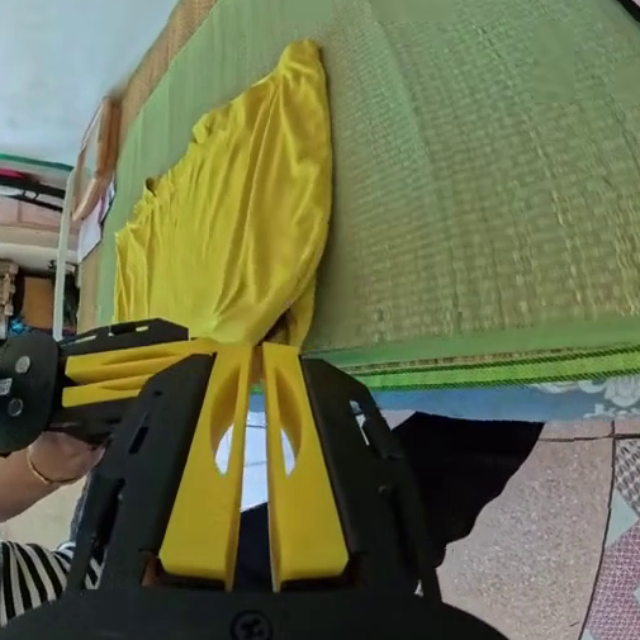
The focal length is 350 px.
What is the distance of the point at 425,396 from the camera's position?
26.8cm

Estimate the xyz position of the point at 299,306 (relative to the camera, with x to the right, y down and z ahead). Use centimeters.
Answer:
(-1.9, -1.3, 33.3)

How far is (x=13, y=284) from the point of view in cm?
194.4

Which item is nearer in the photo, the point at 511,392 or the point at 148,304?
the point at 511,392

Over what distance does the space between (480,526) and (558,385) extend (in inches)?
27.74

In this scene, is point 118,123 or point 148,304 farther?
point 118,123

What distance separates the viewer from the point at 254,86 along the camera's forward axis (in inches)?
16.54

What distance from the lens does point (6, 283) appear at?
1901mm

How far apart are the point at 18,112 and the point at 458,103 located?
153.7 centimetres

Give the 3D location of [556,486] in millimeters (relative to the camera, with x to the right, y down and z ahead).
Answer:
(511, 324, 614)

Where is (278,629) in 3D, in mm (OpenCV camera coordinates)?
(-4, 46, 41)

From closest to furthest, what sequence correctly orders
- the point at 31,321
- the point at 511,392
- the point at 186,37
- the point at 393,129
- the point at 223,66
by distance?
1. the point at 511,392
2. the point at 393,129
3. the point at 223,66
4. the point at 186,37
5. the point at 31,321

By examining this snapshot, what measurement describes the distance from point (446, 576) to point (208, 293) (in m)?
0.87

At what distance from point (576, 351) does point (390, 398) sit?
14.7 centimetres

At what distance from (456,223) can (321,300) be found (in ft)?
0.46

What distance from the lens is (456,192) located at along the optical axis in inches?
9.82

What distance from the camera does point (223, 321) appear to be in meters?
0.41

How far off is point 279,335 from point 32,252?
2624 mm

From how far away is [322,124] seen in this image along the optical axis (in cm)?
34.7

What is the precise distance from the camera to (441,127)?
26.0 cm

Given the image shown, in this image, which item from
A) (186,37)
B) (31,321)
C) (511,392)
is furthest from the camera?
(31,321)

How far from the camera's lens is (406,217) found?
27.8 cm

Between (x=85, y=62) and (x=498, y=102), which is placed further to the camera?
(x=85, y=62)
